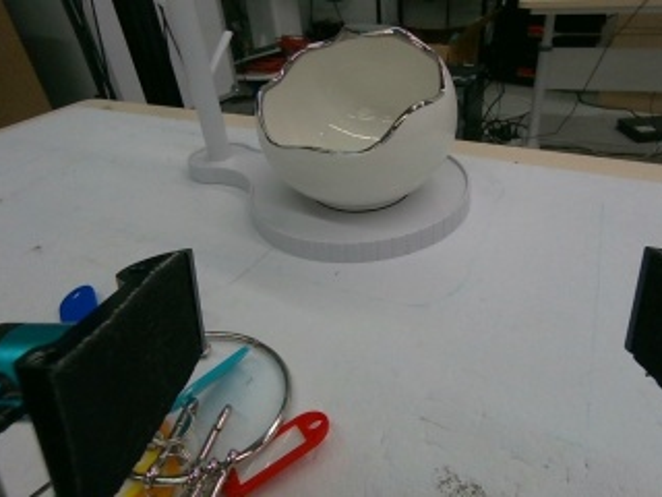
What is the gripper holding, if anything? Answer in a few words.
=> A ring of keys with tags.
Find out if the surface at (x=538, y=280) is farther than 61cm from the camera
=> no
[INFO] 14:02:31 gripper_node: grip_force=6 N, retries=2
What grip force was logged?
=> The logged grip force was 6 N.
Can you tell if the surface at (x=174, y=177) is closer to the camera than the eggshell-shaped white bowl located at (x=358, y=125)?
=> no
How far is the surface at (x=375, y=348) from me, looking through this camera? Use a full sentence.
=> Looking through the camera, the surface at (x=375, y=348) is about 23cm away.
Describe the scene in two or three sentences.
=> A white bowl with a wavy, silver-coloured rim sits on a round, pale stand on a white tabletop. In the foreground, dark gripper jaws are near a metal ring with keys and colourful tags. Behind the table is a cluttered room with cables on the floor.
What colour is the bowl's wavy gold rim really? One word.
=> Silver.
